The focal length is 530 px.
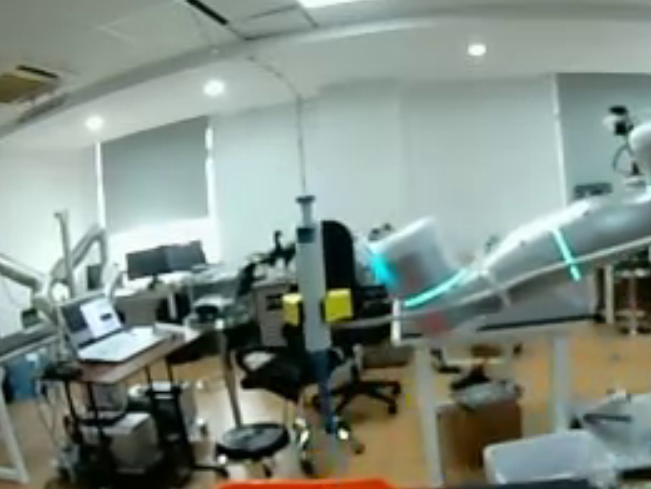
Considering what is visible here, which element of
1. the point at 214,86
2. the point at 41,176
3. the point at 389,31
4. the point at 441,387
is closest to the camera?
the point at 441,387

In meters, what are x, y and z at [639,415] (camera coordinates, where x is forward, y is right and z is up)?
(2.081, 1.451, -0.791)

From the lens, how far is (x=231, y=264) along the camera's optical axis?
5737 millimetres

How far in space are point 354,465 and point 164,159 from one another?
451.4cm

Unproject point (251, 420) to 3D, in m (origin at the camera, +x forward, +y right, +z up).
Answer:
(3.160, -0.491, -1.054)

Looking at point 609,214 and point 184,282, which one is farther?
point 184,282

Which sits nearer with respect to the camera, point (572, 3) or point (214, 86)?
point (572, 3)

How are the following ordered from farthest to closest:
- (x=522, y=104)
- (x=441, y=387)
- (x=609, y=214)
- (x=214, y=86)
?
(x=522, y=104), (x=214, y=86), (x=441, y=387), (x=609, y=214)

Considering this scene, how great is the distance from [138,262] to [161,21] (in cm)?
330.6

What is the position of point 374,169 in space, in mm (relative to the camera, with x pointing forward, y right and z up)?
(5314, 471, 753)

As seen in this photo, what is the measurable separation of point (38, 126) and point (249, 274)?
3433 mm

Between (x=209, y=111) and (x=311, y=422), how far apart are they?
377.2 cm

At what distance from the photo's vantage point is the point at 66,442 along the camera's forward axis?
273.0 centimetres

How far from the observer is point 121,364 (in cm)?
199.6

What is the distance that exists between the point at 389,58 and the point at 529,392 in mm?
3002

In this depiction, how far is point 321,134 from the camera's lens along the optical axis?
17.763ft

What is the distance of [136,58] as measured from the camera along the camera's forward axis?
3912 millimetres

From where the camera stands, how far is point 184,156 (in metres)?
5.843

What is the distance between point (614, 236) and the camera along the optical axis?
59.8cm

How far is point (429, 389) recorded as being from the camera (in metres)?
1.850

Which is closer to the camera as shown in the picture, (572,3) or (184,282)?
(572,3)

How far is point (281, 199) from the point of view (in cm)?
560.7

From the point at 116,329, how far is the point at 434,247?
206.3cm
